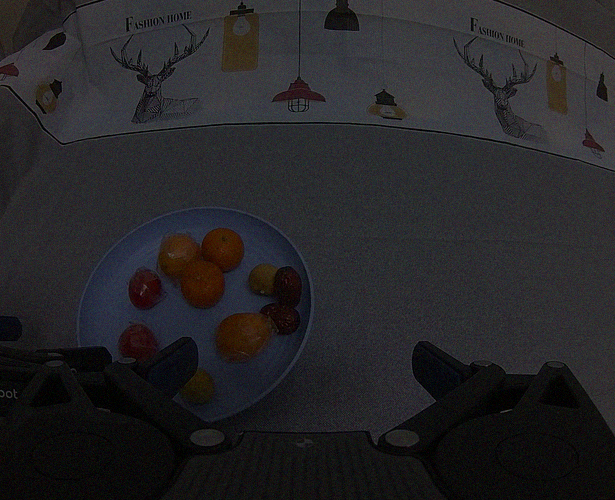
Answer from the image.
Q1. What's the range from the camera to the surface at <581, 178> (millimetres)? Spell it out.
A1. four hundred seventeen millimetres

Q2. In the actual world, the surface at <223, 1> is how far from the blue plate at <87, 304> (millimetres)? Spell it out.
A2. five hundred fifteen millimetres

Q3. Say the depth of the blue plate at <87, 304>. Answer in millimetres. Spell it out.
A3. two hundred thirty-nine millimetres

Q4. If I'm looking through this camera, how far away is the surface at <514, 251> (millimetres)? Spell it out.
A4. three hundred eleven millimetres

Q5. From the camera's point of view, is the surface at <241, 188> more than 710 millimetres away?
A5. no

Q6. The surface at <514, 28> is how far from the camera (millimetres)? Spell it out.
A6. four hundred thirty-two millimetres

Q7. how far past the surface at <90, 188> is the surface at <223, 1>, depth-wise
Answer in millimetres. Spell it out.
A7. seventy-three millimetres

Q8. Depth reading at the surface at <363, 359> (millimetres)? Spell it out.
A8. two hundred forty-two millimetres

